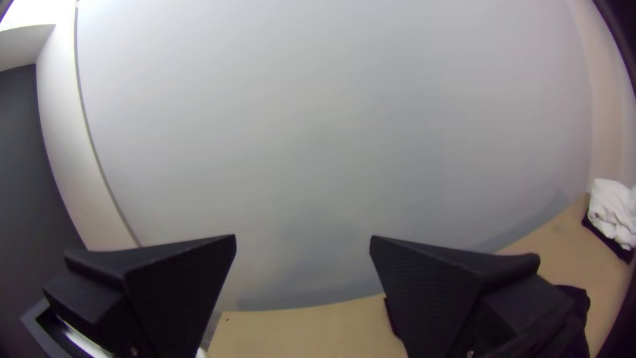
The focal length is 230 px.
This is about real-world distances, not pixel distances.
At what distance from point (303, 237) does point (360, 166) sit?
0.705 ft

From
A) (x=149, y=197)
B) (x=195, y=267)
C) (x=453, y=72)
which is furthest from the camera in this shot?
(x=149, y=197)

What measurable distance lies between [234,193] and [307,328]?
1.115ft

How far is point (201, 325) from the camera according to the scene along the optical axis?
0.069 metres

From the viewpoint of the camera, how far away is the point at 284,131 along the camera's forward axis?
45.2 centimetres

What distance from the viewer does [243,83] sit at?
1.388 ft

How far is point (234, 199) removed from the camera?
520mm

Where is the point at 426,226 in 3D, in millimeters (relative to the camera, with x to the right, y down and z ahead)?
(306, 106, 497)

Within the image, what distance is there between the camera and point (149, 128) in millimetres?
478

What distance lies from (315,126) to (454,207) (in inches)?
15.35

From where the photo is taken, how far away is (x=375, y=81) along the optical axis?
0.396 m

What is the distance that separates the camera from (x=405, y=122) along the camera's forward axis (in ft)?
1.373

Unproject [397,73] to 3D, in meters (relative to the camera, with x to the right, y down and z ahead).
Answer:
(0.188, -0.215, 0.385)

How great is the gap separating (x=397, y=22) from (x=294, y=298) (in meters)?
0.744

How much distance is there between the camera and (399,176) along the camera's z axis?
461 mm

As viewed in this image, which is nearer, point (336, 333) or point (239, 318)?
point (336, 333)

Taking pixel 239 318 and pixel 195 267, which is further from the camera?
pixel 239 318

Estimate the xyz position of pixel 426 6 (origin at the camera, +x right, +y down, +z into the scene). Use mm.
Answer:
(260, -370, 315)

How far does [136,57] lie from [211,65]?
0.816ft

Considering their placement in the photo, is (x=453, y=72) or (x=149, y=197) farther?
(x=149, y=197)

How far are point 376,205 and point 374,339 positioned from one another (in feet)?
0.932

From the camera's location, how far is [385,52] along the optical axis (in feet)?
1.221

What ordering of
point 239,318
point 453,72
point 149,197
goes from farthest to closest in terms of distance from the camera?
1. point 149,197
2. point 239,318
3. point 453,72
